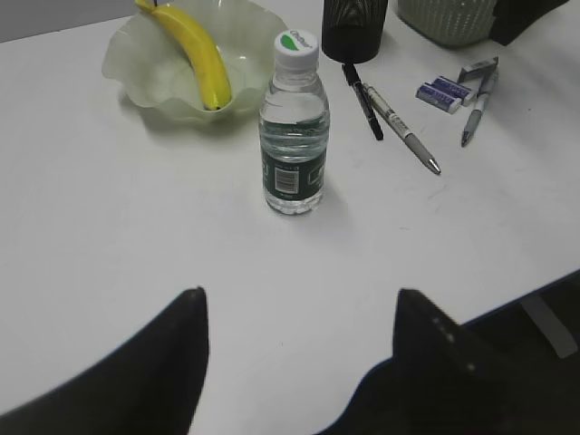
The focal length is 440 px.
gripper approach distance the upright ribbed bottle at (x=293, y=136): 24.2 cm
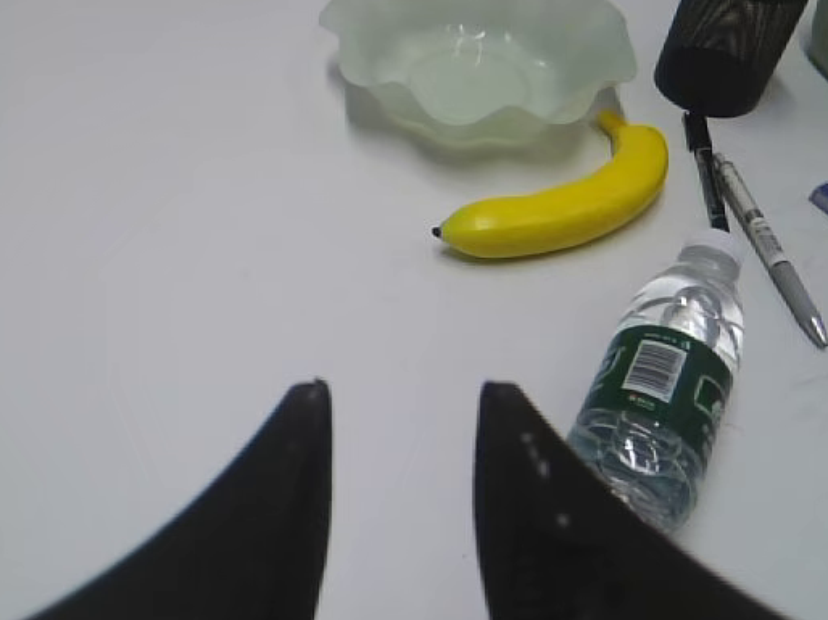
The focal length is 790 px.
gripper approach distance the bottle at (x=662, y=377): 20.8 cm
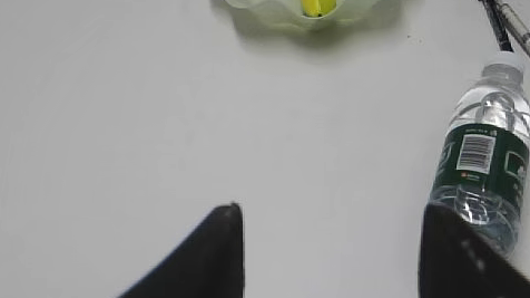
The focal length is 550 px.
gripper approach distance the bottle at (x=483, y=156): 22.1 cm
